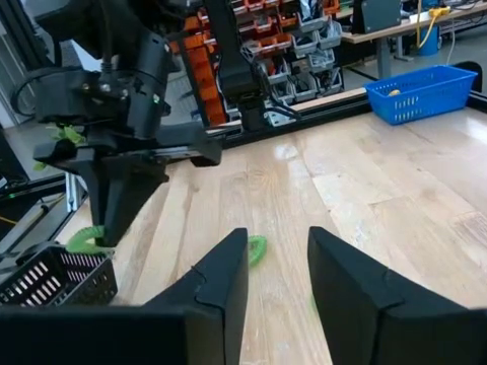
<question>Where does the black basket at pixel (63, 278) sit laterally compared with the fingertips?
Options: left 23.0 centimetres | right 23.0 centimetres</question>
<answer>left 23.0 centimetres</answer>
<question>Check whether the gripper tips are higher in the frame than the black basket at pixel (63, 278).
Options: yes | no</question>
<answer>yes</answer>
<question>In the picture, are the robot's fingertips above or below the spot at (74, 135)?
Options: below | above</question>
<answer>below</answer>
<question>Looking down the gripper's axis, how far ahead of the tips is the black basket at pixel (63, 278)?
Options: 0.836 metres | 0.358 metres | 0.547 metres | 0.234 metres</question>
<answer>0.234 metres</answer>
